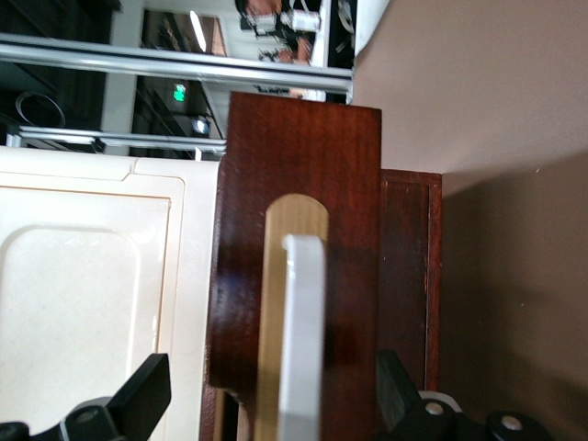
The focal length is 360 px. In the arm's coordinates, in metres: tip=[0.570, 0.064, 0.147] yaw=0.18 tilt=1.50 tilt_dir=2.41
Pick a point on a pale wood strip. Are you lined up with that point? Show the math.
Pale wood strip: pixel (272, 317)
Going straight down, the gripper lands at: (270, 339)
Gap right in the image ≈ 0.013 m
Gap up in the image ≈ 0.005 m
Image right, in the arm's axes = (cos(yaw), sin(yaw)) = (cos(0.18), sin(0.18)) = (0.984, 0.179)
Image up, in the arm's axes = (-sin(yaw), cos(yaw)) = (-0.179, 0.984)
Move = gap right × image right + gap up × image up = 0.013 × (0.984, 0.179) + 0.005 × (-0.179, 0.984) = (0.012, 0.007) m
New position = tip + move = (0.570, 0.064) + (0.012, 0.007) = (0.582, 0.071) m
Length of the move = √(0.012² + 0.007²) = 0.014 m
Lined up (within 0.02 m)? 0.014 < 0.02, so yes
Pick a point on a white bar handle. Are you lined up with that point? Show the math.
White bar handle: pixel (303, 341)
Going straight down, the gripper lands at: (270, 339)
Gap right in the image ≈ 0.033 m
Gap up in the image ≈ -0.015 m
Image right, in the arm's axes = (cos(yaw), sin(yaw)) = (cos(0.18), sin(0.18)) = (0.984, 0.179)
Image up, in the arm's axes = (-sin(yaw), cos(yaw)) = (-0.179, 0.984)
Move = gap right × image right + gap up × image up = 0.033 × (0.984, 0.179) + (-0.015) × (-0.179, 0.984) = (0.035, -0.009) m
New position = tip + move = (0.570, 0.064) + (0.035, -0.009) = (0.605, 0.055) m
Length of the move = √(0.035² + (-0.009)²) = 0.036 m
Lined up (within 0.02 m)? 0.036 ≥ 0.02, so no
